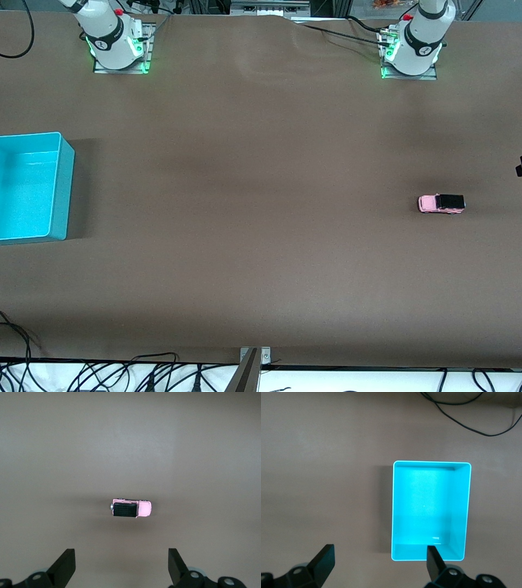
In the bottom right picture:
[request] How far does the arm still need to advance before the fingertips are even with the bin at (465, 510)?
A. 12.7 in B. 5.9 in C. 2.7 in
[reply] A
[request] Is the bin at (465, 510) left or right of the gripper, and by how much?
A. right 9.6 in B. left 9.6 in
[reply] A
